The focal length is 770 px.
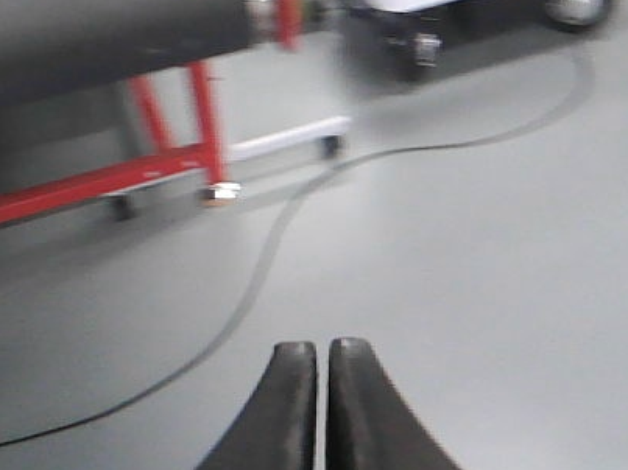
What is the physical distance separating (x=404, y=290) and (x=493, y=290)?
167mm

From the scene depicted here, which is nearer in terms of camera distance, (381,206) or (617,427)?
(617,427)

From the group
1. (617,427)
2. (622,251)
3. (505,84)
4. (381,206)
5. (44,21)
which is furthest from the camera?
(505,84)

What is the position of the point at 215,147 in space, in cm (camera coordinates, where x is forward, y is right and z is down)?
(164.1, -21.0, -18.9)

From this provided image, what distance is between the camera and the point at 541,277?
1475mm

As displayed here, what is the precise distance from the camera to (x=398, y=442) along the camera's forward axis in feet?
0.235

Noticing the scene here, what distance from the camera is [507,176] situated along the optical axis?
1.706 metres

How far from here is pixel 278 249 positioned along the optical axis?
5.148 ft

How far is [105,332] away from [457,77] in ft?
3.917

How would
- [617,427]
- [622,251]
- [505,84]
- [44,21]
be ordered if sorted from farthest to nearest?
[505,84] → [622,251] → [617,427] → [44,21]

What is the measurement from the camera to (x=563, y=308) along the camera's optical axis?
141.8 cm

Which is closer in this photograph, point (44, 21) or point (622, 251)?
point (44, 21)

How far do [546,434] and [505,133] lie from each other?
825 millimetres

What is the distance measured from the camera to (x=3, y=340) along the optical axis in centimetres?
125.2

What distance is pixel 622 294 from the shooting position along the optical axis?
1.434 meters

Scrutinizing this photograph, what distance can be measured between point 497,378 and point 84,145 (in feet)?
3.187

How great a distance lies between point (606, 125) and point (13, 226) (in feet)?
4.375

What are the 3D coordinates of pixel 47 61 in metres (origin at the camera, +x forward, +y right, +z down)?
(0.893, -0.309, -0.202)

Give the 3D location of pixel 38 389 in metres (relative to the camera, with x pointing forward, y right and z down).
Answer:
(1.182, -0.415, 0.233)

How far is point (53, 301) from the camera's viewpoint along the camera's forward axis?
1307mm

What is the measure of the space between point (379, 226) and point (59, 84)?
832 millimetres

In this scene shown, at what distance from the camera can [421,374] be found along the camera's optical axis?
1149 millimetres

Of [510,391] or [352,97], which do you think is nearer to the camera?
[510,391]
